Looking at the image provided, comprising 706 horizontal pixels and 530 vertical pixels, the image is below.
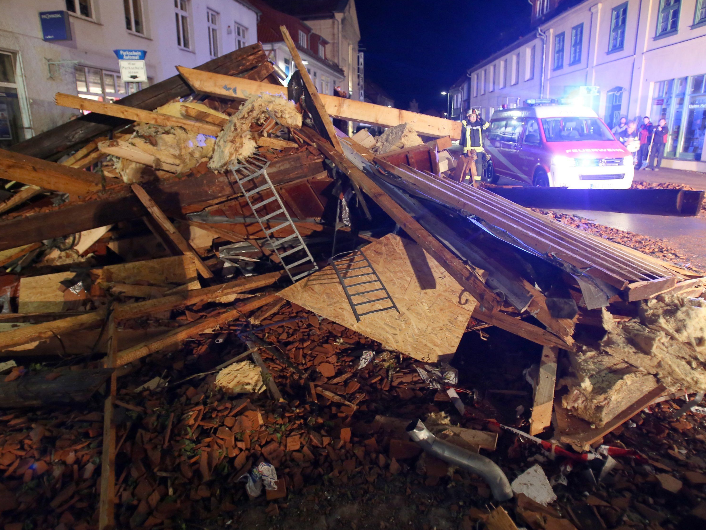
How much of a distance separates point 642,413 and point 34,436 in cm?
443

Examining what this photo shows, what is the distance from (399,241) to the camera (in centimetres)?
459

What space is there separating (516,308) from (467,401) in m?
0.91

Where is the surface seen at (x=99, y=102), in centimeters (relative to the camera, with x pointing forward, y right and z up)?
(674, -400, 259)

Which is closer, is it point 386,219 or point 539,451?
point 539,451

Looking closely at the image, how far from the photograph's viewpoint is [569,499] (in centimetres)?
253

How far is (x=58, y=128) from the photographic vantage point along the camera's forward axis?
6.47 metres

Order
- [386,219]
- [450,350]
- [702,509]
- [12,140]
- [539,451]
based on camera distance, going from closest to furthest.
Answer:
[702,509], [539,451], [450,350], [386,219], [12,140]

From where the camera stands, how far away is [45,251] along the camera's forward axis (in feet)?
17.0

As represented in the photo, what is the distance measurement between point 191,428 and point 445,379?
6.66 ft

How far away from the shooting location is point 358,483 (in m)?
2.72

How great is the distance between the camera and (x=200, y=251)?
5456mm

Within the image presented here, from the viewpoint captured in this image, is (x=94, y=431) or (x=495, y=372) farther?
(x=495, y=372)

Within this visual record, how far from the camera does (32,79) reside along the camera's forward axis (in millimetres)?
10895

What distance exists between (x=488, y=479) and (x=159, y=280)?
3.83 meters

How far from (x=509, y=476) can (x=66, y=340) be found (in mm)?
3935

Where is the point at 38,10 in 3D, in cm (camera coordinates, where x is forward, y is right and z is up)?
(1096, -810, 659)

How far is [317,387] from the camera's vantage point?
3526 mm

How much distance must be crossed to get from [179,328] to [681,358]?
13.9 feet

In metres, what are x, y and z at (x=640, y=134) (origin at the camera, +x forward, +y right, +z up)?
(16.09, 11.49, 5.20)

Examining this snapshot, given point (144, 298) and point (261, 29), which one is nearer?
point (144, 298)

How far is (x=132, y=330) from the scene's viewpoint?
403cm

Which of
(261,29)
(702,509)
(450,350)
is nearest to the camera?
(702,509)
